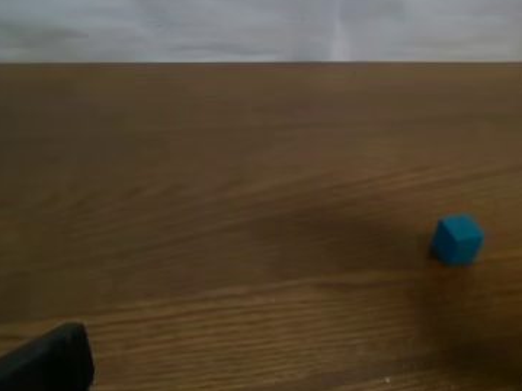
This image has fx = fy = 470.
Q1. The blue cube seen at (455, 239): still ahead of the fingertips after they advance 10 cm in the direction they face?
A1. yes

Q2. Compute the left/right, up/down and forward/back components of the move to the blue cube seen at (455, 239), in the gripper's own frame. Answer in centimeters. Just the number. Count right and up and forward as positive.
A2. 9.4, -12.2, 23.3

